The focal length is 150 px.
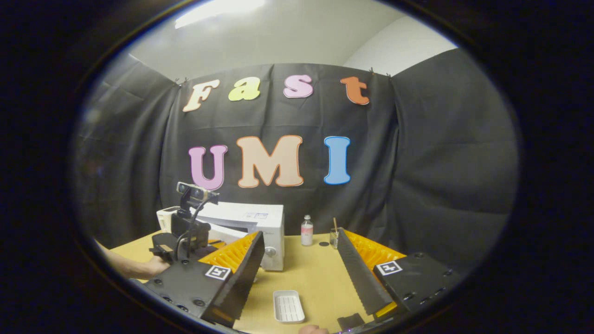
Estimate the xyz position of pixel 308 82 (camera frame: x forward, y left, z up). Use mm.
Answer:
(825, -72, 663)

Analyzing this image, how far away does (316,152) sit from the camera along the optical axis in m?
0.823

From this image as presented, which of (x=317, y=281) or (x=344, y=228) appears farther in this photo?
(x=344, y=228)

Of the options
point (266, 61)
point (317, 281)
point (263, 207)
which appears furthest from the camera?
point (266, 61)

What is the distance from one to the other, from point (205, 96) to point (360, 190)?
1267mm

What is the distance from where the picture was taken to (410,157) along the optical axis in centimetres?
70.0

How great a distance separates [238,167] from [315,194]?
1.520ft

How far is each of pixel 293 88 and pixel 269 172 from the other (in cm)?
62.0

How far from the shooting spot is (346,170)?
838 millimetres

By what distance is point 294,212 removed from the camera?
78.8 centimetres

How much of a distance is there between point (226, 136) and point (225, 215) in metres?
0.540

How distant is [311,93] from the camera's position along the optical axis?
82.6cm

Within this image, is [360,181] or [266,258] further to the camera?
[360,181]

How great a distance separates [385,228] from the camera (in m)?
0.832

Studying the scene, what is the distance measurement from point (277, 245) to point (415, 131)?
0.968 metres

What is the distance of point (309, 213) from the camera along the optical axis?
0.806 metres

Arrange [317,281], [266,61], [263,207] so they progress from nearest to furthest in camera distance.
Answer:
[317,281] → [263,207] → [266,61]

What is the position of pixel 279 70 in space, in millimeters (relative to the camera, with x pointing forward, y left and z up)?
(818, 133, 807)

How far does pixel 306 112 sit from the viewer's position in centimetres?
81.7

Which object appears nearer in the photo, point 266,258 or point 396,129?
point 266,258

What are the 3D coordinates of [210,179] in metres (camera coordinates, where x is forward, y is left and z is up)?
(0.770, 0.514, -0.057)

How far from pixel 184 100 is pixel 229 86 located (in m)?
0.394

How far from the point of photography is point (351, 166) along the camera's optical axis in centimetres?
84.0
